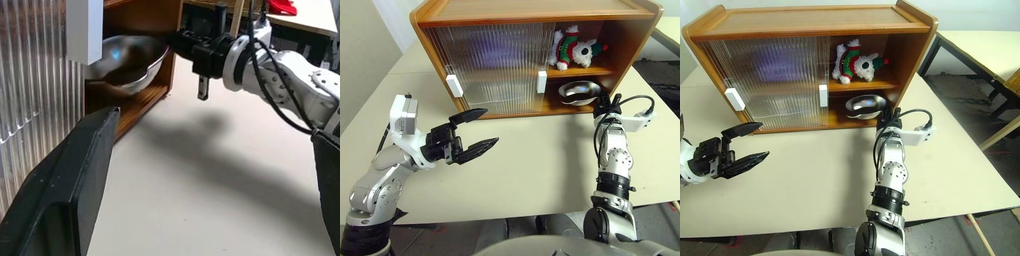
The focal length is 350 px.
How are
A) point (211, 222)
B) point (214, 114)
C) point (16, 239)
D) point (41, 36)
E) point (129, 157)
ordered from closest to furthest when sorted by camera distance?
point (16, 239) < point (41, 36) < point (211, 222) < point (129, 157) < point (214, 114)

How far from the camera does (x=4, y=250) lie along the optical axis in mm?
65

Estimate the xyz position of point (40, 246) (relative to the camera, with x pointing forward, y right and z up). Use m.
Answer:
(0.069, -0.025, -0.022)

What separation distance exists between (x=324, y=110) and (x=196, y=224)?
0.173 m

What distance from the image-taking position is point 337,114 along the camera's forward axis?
33.0 centimetres

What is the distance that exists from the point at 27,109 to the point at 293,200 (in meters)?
0.292

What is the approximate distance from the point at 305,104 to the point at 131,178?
0.204m

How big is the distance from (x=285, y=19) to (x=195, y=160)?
0.883m

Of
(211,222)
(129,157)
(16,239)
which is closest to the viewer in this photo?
(16,239)

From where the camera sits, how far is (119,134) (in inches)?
17.18

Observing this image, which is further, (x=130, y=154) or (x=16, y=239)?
(x=130, y=154)

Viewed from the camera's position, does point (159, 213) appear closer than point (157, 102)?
Yes

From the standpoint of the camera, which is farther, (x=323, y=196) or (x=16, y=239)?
(x=323, y=196)

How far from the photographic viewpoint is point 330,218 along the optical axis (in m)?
0.096

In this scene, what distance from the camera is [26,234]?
6.6 cm

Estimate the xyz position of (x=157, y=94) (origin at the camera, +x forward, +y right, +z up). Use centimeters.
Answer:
(51.1, -1.7, 4.9)

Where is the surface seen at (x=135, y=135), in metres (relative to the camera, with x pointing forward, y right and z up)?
(0.459, -0.044, -0.009)

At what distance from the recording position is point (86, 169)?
0.251ft

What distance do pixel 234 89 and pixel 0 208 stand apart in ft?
0.893

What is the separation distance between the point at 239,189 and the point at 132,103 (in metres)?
0.188

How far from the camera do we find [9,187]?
0.888 feet

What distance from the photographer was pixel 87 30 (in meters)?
0.262

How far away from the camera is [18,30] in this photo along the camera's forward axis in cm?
22.6
